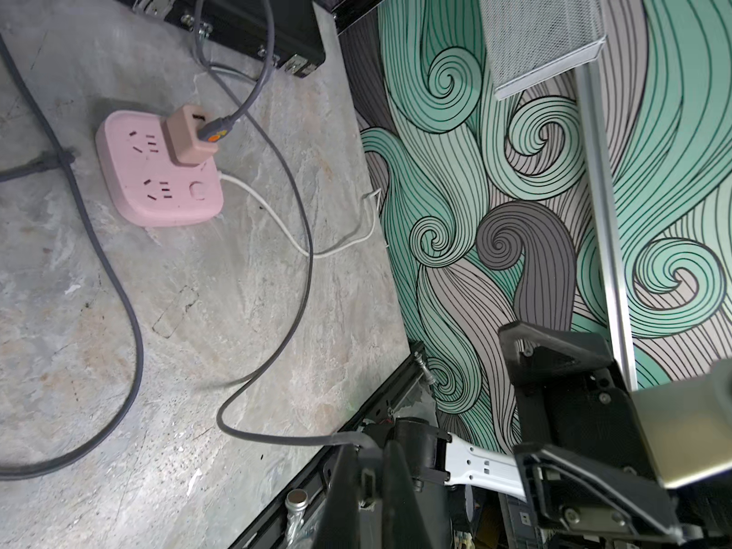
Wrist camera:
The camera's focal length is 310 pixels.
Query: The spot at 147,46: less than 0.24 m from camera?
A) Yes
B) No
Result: B) No
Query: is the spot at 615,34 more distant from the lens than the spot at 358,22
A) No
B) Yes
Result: A) No
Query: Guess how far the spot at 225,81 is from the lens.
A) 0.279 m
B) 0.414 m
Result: B) 0.414 m
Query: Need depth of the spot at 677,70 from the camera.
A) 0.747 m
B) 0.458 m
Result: B) 0.458 m
